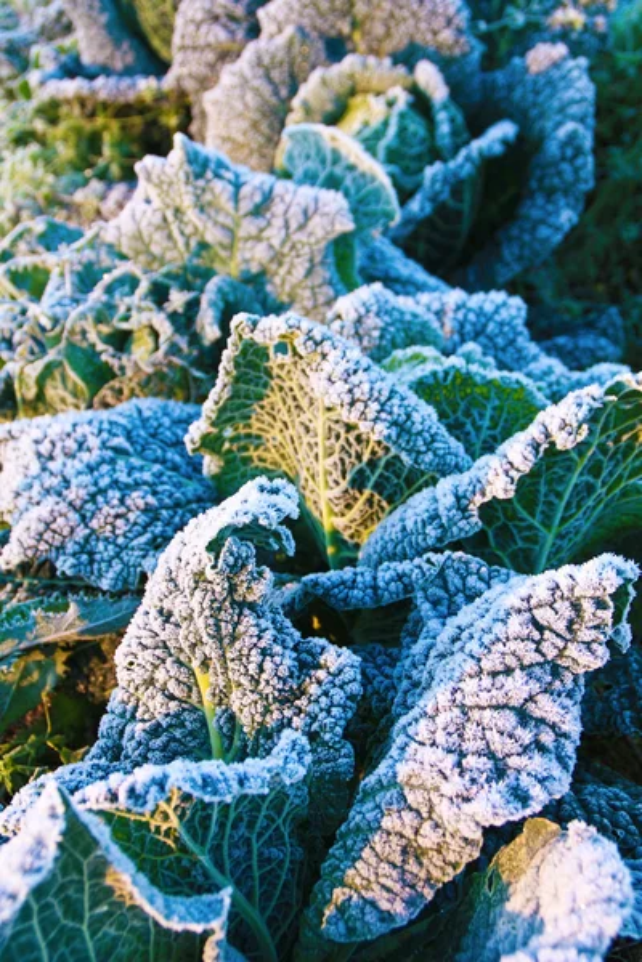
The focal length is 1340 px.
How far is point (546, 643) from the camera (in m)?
0.570
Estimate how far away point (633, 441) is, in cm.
67.4
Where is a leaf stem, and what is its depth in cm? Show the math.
Location: (209, 714)
Opposite edges: (195, 666), (220, 759)
Size in the image = sqrt((220 - 195)^2 + (759 - 666)^2) = 96 px
Actual size ≈ 4.5 cm
Distance = focal length * actual size / size in the image = 1340 * 4.5 / 96 = 62.8 cm
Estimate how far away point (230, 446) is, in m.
0.758
